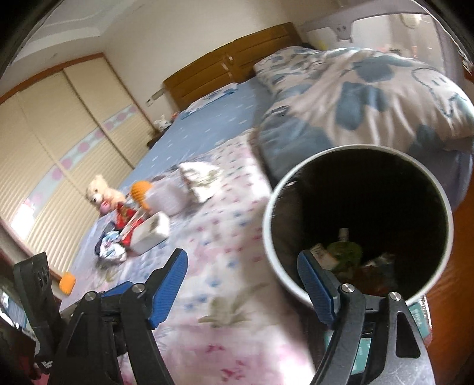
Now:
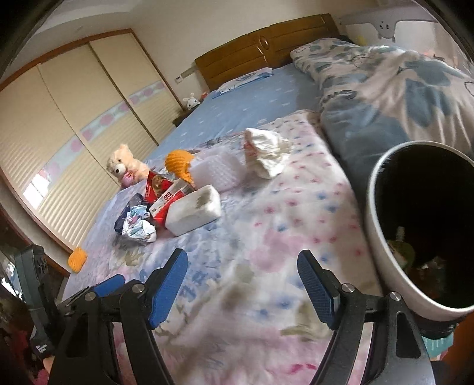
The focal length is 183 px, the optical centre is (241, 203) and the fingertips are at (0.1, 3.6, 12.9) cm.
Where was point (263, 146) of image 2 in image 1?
[195, 176]
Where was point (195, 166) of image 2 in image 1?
[148, 197]
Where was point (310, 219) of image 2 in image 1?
[226, 234]
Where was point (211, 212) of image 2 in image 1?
[160, 234]
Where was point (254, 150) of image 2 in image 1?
[188, 181]
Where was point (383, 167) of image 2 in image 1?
[292, 181]
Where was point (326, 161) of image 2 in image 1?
[248, 182]
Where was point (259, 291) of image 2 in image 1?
[187, 291]
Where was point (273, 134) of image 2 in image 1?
[206, 163]
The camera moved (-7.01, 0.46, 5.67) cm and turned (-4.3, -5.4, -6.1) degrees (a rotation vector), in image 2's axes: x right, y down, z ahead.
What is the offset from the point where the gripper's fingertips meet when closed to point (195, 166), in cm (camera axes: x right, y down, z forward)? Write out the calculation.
Match in image 1: (148, 197)
Lens distortion: too large to triangulate
Depth by eye ≈ 26.6 cm
Right of the camera ≈ -6.8 cm
Down from the camera ≈ -5.6 cm
Offset = (right, down, depth) − fingertips = (-6.8, -5.6, 26.6) − (0.1, 3.6, 12.9) = (-6.9, -9.2, 13.7) cm
Would closing now pinch that exact spot? no
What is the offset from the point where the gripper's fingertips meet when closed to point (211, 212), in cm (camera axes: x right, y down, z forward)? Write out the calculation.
Match in image 1: (160, 234)
Lens distortion: too large to triangulate
Depth by eye ≈ 23.5 cm
Right of the camera = (x − centre x) × depth / focal length = (211 − 241) × 23.5 / 183 = -3.9 cm
Down from the camera = (y − centre y) × depth / focal length = (212 − 203) × 23.5 / 183 = 1.2 cm
Offset = (right, down, depth) − fingertips = (-3.9, 1.2, 23.5) − (0.1, 3.6, 12.9) = (-4.0, -2.4, 10.6) cm
Would closing now pinch that exact spot? no
